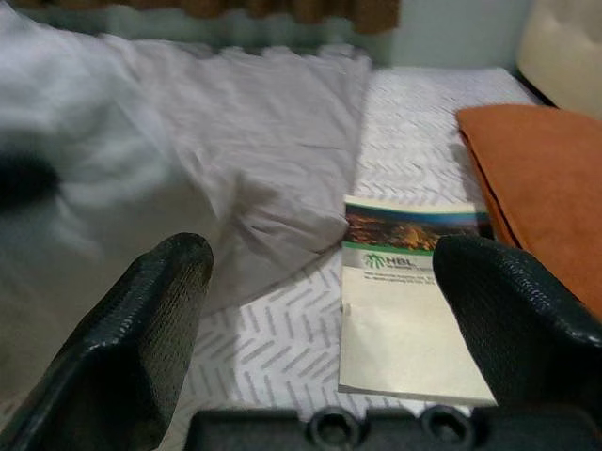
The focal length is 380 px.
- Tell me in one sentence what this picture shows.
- A black gripper is over a white patterned fabric surface holding a notepad, crumpled pale grey cloth and an orange-brown cushion-like item.
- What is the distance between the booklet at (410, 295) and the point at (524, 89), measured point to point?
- About 75.6cm apart.
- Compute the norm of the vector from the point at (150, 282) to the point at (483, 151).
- Looks like 54.9cm.
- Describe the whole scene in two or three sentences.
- A cream notepad with an HBL logo and a dark, colourful band across its top lies on a white surface patterned with short grey dashes. Crumpled pale grey fabric is on the left, with a blurry whitish shape in front of it, and an orange-brown cushion-like item is on the right next to a cream padded object. Two black gripper fingers reach in from the bottom corners, and a brown ruffled edge hangs at the top.
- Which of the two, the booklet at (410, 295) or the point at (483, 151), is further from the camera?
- the point at (483, 151)
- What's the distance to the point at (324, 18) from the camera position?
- 94.4cm from the camera.
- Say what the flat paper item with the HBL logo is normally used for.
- Writing notes
